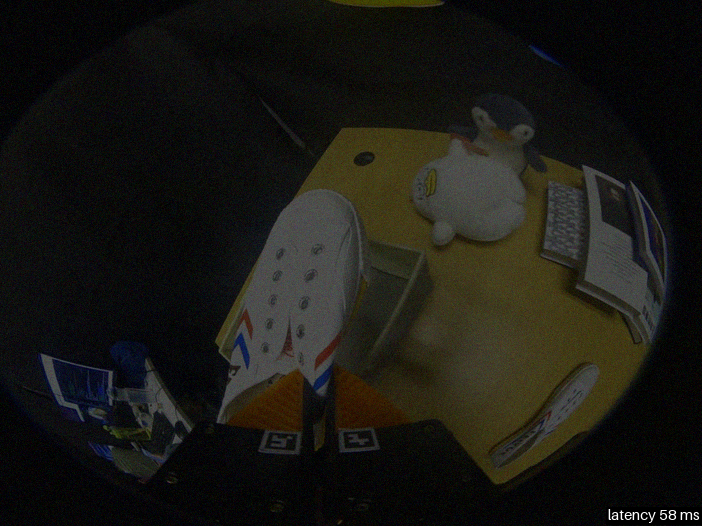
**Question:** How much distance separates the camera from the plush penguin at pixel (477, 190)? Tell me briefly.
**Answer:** Close to 29.8 cm.

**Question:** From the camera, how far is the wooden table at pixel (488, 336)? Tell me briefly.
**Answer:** Close to 31.5 cm.

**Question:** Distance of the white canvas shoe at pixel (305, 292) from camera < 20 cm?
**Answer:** Yes.

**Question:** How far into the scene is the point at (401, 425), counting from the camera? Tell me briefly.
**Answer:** Roughly 6.6 cm.

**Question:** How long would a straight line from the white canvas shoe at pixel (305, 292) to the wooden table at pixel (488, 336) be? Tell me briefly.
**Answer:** Straight line: 32.4 cm.

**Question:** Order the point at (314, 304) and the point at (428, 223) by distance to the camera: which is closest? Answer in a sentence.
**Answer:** The point at (314, 304) is closer.

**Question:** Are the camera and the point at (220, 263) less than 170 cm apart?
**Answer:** Yes.

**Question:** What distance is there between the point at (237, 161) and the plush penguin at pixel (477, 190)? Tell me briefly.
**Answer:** About 82.4 cm.

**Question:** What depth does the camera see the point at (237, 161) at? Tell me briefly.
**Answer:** Approximately 75.9 cm.

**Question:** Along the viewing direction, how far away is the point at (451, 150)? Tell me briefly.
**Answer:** 34.1 cm from the camera.

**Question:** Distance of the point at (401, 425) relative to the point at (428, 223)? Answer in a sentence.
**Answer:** It's about 42.1 cm.

